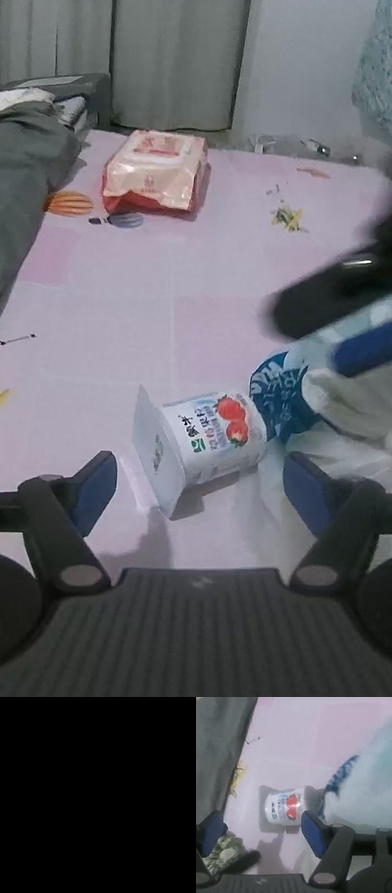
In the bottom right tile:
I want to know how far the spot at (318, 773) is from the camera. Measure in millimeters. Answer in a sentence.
From where the picture was taken, the spot at (318, 773) is about 287 mm away.

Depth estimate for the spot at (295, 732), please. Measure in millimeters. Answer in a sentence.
In this image, the depth of the spot at (295, 732) is roughly 322 mm.

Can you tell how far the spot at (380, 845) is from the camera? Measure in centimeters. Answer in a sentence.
The spot at (380, 845) lies at roughly 8.0 cm from the camera.

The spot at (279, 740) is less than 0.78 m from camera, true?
Yes.

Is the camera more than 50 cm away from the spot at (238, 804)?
No.

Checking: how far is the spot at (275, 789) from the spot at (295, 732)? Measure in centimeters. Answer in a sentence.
Taking depth into account, the spot at (275, 789) and the spot at (295, 732) are 9.3 cm apart.

